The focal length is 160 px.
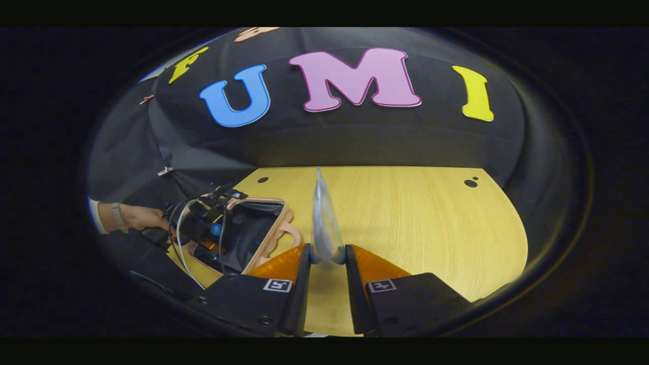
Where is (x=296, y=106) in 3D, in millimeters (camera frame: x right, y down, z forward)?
(-105, -369, 464)

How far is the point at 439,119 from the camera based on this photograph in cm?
34.9

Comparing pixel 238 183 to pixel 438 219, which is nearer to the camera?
pixel 438 219

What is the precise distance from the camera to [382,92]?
1.148ft

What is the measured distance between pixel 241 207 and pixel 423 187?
0.61 meters

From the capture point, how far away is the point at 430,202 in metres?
0.40

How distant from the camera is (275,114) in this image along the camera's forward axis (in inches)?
19.69

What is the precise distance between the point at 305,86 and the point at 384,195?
503 mm

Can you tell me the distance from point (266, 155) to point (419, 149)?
691mm

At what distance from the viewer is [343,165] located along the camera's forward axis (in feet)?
2.15

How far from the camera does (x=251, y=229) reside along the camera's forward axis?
391mm

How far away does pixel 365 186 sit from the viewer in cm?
52.3

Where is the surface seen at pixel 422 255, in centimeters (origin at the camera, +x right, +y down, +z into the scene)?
(22.2, 15.8, 26.5)

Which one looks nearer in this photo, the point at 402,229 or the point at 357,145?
the point at 402,229

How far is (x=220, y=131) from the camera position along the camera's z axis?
520mm

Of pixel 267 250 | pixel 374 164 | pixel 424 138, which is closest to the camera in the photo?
pixel 267 250

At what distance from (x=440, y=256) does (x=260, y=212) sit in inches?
19.68

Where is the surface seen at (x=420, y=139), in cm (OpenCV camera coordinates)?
(35.9, -23.8, 45.4)

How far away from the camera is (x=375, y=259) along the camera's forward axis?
11.3 centimetres

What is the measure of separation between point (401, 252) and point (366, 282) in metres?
0.27

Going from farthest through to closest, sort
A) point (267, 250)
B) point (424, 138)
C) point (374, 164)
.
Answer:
point (374, 164) → point (424, 138) → point (267, 250)

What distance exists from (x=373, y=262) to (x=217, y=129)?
788 mm

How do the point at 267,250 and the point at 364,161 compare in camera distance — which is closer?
the point at 267,250
